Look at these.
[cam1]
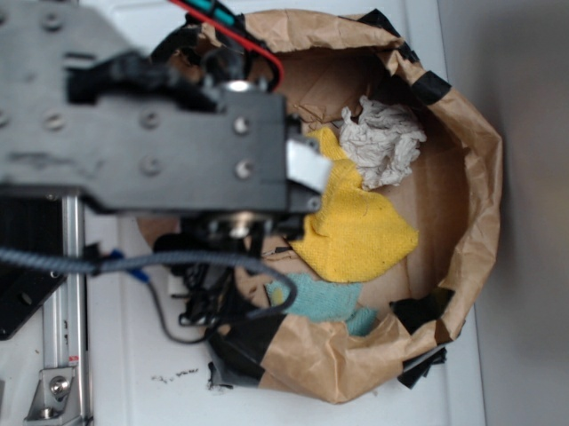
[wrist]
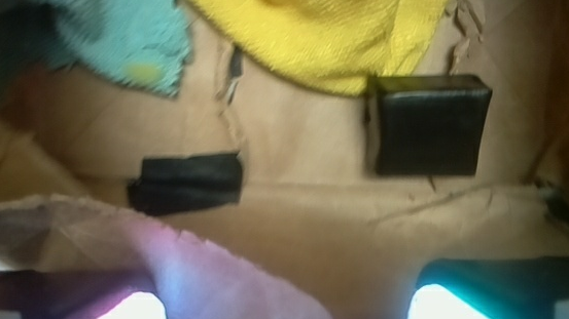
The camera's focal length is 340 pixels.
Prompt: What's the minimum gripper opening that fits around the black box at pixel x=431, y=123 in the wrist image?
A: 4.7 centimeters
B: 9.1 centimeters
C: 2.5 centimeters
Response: A

